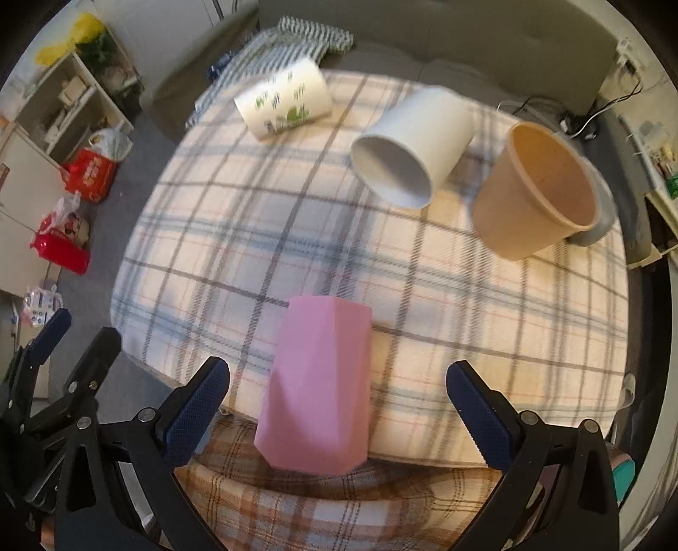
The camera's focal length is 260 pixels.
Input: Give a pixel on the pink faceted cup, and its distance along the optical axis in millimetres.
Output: (320, 386), 122 millimetres
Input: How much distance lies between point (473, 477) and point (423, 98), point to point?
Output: Approx. 306 millimetres
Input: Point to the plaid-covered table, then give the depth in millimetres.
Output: (297, 237), 203 millimetres
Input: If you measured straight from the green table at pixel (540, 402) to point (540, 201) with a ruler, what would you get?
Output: Green table not found
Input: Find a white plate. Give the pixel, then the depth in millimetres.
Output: Not found
